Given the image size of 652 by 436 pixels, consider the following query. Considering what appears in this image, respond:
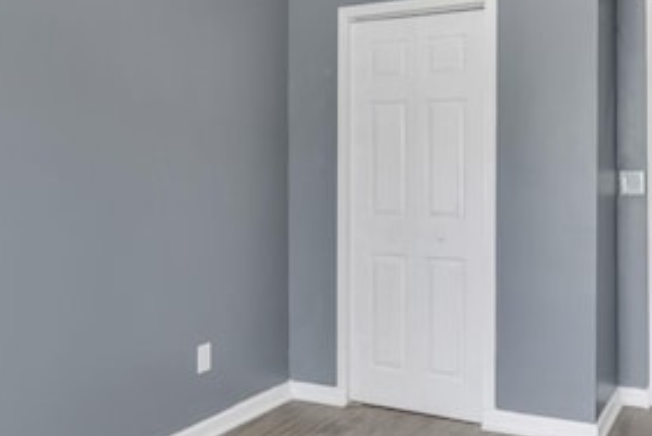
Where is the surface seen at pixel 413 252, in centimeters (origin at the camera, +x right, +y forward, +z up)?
(47, 349, -17)

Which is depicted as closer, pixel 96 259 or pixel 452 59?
pixel 96 259

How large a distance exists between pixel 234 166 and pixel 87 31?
100cm

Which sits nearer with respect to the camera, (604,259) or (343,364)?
(604,259)

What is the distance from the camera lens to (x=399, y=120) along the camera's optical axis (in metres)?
3.48

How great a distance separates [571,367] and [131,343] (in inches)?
75.8

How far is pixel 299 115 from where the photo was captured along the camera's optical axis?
3753mm

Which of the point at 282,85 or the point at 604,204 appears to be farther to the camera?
the point at 282,85

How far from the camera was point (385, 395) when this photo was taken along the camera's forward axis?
3.62 metres

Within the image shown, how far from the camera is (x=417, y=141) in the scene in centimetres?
343

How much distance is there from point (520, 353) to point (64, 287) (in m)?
1.99

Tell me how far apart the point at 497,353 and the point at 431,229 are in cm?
69

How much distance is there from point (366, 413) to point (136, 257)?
1449mm

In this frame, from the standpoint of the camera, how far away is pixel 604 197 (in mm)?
3072

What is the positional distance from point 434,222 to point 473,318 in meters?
0.52

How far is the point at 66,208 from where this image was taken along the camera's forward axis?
2.66 metres

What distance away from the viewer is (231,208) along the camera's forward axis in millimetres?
3436

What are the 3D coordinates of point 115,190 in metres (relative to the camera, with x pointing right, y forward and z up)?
(-0.83, 2.84, 0.12)

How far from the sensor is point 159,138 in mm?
3019

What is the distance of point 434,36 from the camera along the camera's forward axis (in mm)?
3339

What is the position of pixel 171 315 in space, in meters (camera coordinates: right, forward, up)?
(-0.66, 3.12, -0.42)
